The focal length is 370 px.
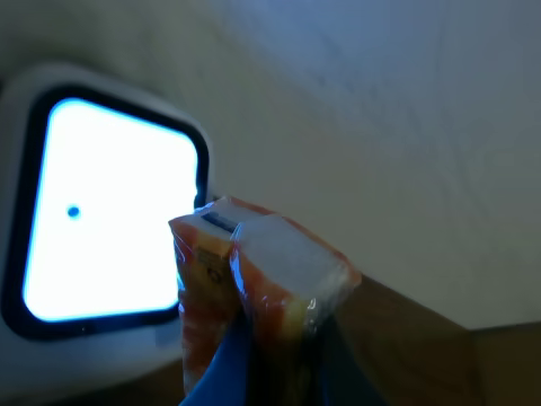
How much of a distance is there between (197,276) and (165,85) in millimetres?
123

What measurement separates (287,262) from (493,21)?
0.15 meters

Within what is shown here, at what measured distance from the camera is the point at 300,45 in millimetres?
169

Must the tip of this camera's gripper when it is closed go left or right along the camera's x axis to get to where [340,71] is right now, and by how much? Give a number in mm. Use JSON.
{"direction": "right", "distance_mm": 33}

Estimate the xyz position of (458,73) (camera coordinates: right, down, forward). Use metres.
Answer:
(0.094, -0.065, 0.180)

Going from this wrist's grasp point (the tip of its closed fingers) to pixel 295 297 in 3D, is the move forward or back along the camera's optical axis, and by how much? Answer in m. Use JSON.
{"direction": "back", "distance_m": 0.022}

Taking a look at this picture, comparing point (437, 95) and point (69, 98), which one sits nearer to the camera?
point (69, 98)

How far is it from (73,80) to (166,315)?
95 mm

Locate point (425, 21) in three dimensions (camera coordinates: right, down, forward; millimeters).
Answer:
(68, -79, 157)

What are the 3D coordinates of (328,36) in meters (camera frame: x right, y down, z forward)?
(0.026, -0.075, 0.165)

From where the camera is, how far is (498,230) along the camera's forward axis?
34.2 centimetres

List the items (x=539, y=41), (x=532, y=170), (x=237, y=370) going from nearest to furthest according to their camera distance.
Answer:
(x=237, y=370)
(x=539, y=41)
(x=532, y=170)

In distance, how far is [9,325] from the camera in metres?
0.11

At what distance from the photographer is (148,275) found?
14.2 cm

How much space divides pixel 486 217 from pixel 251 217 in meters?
0.29

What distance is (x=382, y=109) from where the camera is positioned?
204 mm

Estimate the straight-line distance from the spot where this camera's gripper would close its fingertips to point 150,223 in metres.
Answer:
0.07

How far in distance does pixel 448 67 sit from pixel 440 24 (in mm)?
26

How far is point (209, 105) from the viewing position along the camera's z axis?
199mm

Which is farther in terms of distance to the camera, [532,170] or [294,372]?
[532,170]

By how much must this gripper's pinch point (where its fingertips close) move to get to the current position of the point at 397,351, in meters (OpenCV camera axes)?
(0.158, 0.152, 0.361)

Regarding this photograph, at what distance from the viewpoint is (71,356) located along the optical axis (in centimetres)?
12.3

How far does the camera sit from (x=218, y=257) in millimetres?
89

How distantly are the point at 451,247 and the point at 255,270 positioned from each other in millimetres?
353

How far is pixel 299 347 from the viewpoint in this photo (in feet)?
0.23

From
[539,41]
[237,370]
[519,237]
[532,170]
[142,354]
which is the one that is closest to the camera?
[237,370]

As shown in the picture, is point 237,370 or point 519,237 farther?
point 519,237
